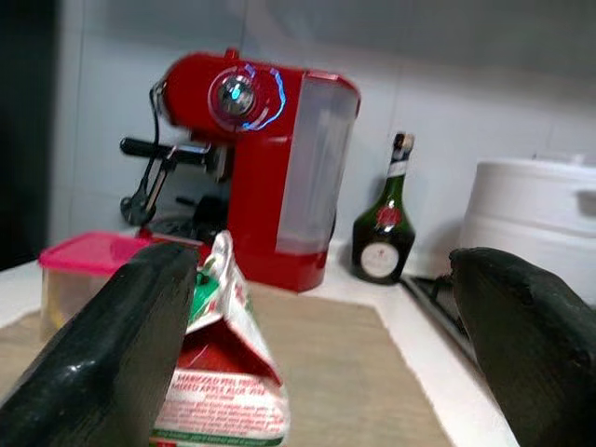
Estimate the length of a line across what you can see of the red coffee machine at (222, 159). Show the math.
Actual size ≈ 28.3 cm
Endpoints: (151, 142), (338, 188)
Size in the image = √((338 − 151)² + (188 − 142)²) = 193 px
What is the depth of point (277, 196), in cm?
46.9
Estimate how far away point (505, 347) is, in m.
0.077
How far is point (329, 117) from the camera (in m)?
0.464
